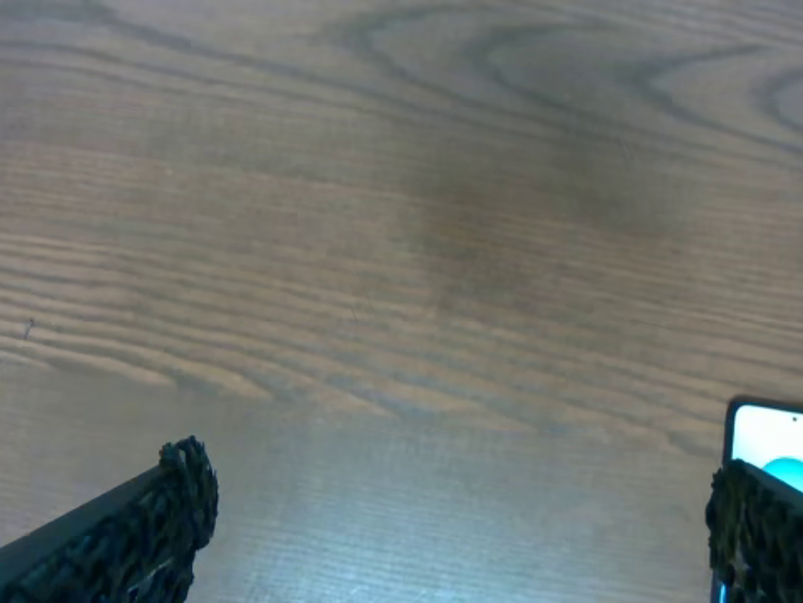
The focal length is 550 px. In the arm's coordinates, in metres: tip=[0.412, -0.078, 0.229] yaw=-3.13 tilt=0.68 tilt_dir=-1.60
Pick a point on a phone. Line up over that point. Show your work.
Phone: at (787, 436)
Spot straight below the gripper: (443, 445)
Offset right in the image ≈ 0.204 m
Offset up in the image ≈ 0.008 m
Image right, in the arm's axes = (cos(yaw), sin(yaw)) = (cos(-3.13), sin(-3.13)) = (-1.000, -0.012)
Image up, in the arm's axes = (-sin(yaw), cos(yaw)) = (0.012, -1.000)
Move = offset right · image right + offset up · image up = 0.204 · (-1.000, -0.012) + 0.008 · (0.012, -1.000) = (-0.204, -0.010) m
Goal = tip + move = (0.412, -0.078) + (-0.204, -0.010) = (0.208, -0.088) m
Length of the move = √((-0.204)² + (-0.010)²) = 0.204 m
Lined up to begin with (within 0.02 m)? 0.204 ≥ 0.02, so no
